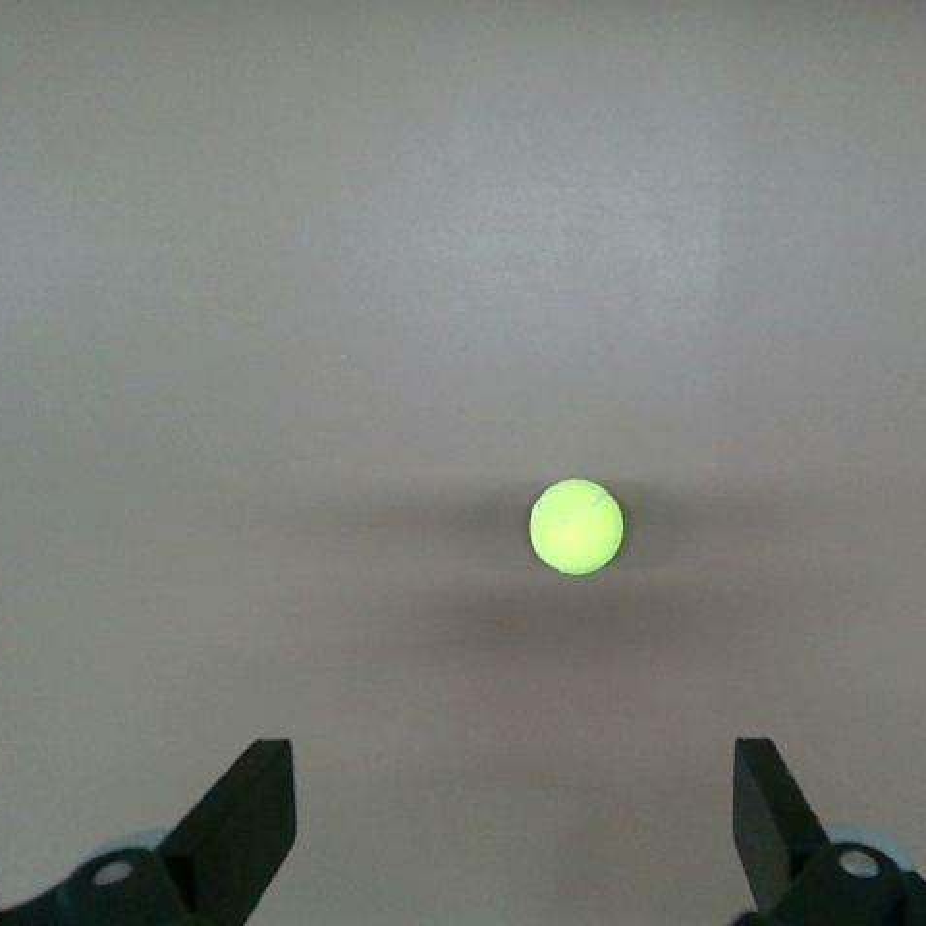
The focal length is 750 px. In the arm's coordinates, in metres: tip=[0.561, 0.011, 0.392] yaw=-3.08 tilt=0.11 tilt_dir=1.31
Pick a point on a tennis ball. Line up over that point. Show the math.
Tennis ball: at (577, 529)
Where the gripper would land: (567, 456)
Offset right in the picture ≈ 0.008 m
Offset up in the picture ≈ -0.039 m
Picture right, in the arm's axes = (cos(yaw), sin(yaw)) = (cos(-3.08), sin(-3.08)) = (-0.998, -0.062)
Picture up, in the arm's axes = (-sin(yaw), cos(yaw)) = (0.062, -0.998)
Move = offset right × picture right + offset up × picture up = 0.008 × (-0.998, -0.062) + (-0.039) × (0.062, -0.998) = (-0.010, 0.038) m
Target = tip + move = (0.561, 0.011) + (-0.010, 0.038) = (0.551, 0.049) m
Length of the move = √((-0.010)² + 0.038²) = 0.039 m
Already lined up (within 0.02 m)? 0.039 ≥ 0.02, so no
